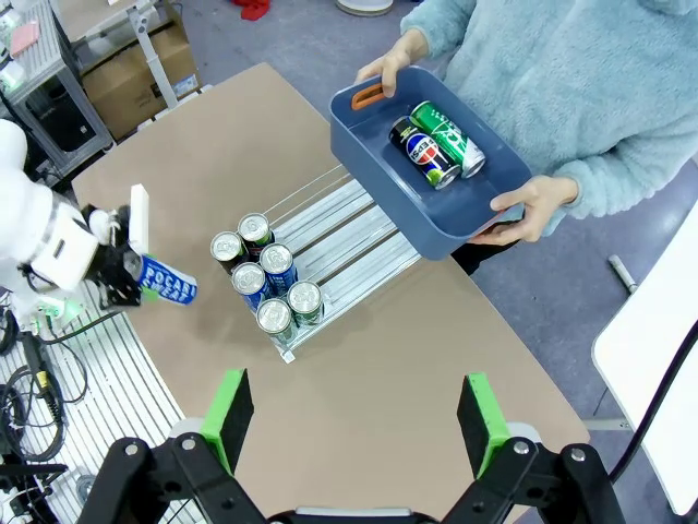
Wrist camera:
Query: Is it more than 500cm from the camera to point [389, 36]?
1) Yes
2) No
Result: 2) No
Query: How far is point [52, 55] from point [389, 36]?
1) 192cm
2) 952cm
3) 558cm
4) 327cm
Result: 1) 192cm
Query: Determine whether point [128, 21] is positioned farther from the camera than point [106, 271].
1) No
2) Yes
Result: 2) Yes
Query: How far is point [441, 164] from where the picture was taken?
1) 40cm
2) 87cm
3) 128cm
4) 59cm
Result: 4) 59cm
